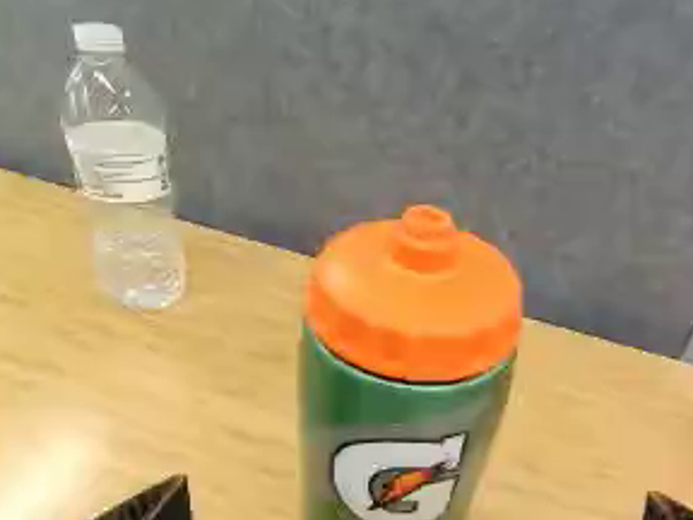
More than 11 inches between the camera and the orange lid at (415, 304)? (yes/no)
no
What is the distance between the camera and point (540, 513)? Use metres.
0.33 metres
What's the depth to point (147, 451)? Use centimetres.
37 centimetres
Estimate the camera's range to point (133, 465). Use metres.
0.36 metres
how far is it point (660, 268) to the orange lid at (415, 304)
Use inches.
15 inches
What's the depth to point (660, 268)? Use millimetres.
471 millimetres
